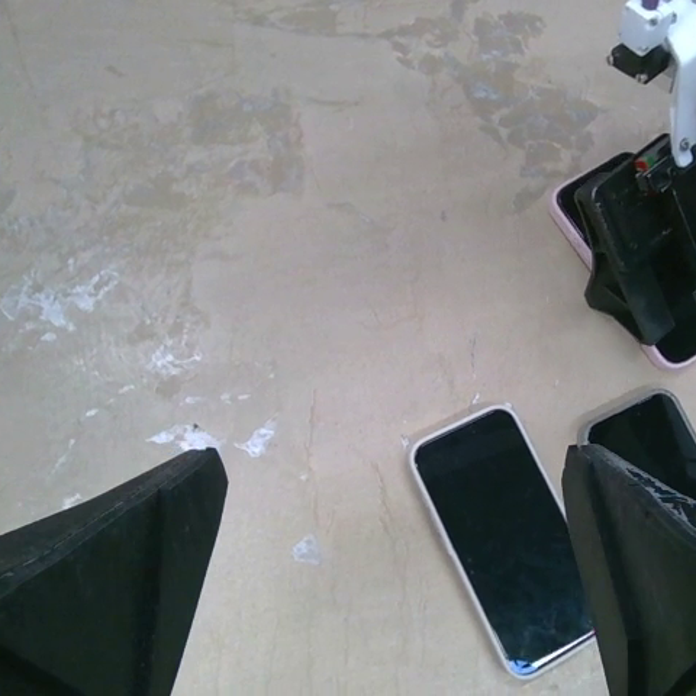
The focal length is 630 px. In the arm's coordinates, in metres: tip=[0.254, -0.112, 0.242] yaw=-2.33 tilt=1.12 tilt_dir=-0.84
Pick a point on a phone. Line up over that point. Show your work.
Phone: at (489, 493)
Spot straight below the gripper: (346, 505)
Gap right in the picture ≈ 0.084 m
Gap up in the picture ≈ 0.007 m
Picture right, in the arm's axes = (cos(yaw), sin(yaw)) = (cos(-2.33), sin(-2.33)) = (-0.688, -0.725)
Picture up, in the arm's axes = (-sin(yaw), cos(yaw)) = (0.725, -0.688)
Move = gap right · picture right + gap up · picture up = 0.084 · (-0.688, -0.725) + 0.007 · (0.725, -0.688) = (-0.053, -0.066) m
Target = tip + move = (0.254, -0.112) + (-0.053, -0.066) = (0.201, -0.178) m
Length of the move = √((-0.053)² + (-0.066)²) = 0.085 m
Lined up before the move (within 0.02 m)? 0.085 ≥ 0.02, so no
